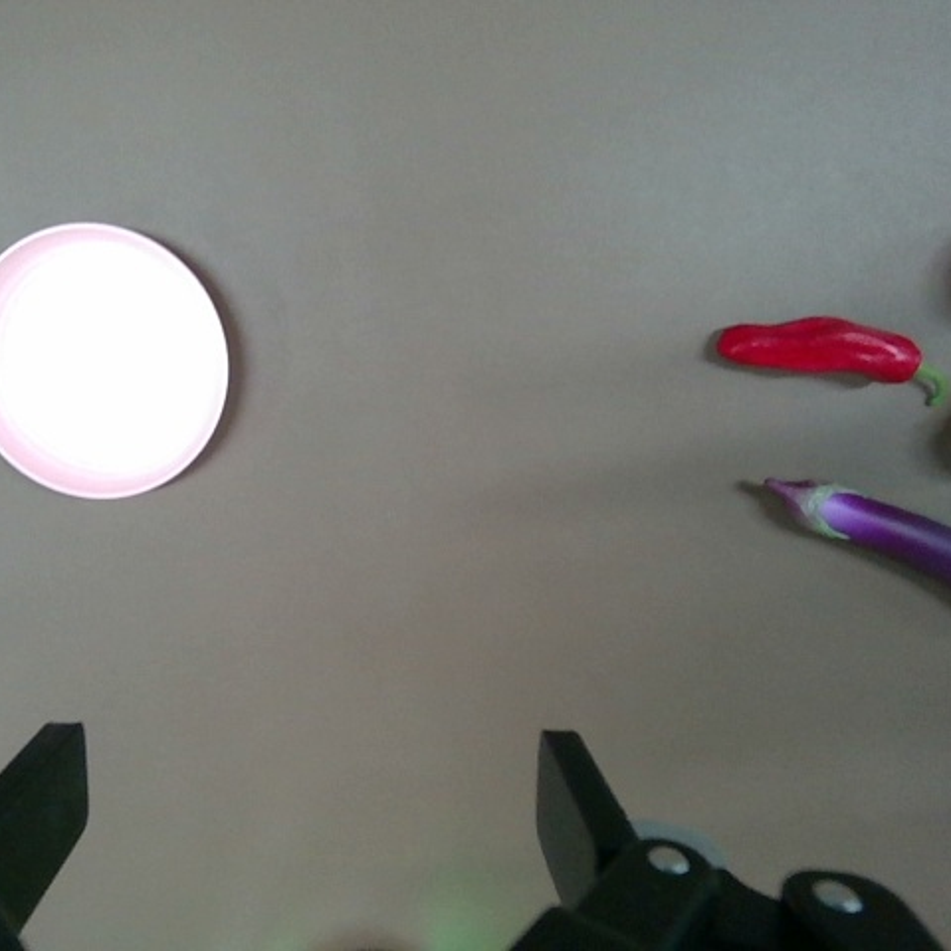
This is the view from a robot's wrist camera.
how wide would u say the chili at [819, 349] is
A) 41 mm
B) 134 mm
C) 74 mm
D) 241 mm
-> A
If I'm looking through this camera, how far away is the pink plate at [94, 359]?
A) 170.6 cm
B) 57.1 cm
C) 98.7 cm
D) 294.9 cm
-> B
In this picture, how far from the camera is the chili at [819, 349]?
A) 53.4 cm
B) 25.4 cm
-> A
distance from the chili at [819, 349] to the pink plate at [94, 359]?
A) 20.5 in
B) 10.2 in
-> A
